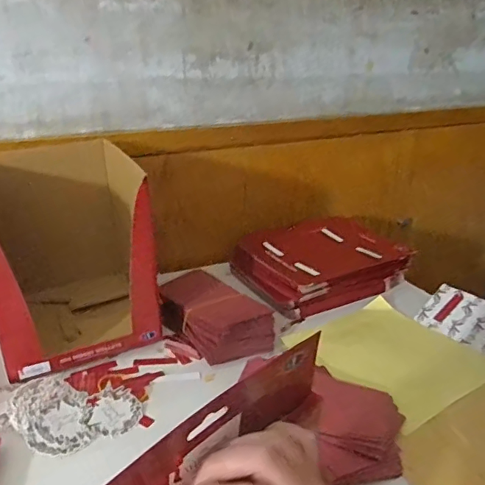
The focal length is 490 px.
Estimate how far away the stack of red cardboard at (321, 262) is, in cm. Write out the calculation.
Opposite edges: (245, 284), (405, 246)
True span ≈ 29.8 cm
Apparent span = √((405 - 245)² + (284 - 246)²) = 164 px
Distance from the camera = focal length · true span / apparent span = 490 · 29.8 / 164 = 89.0 cm
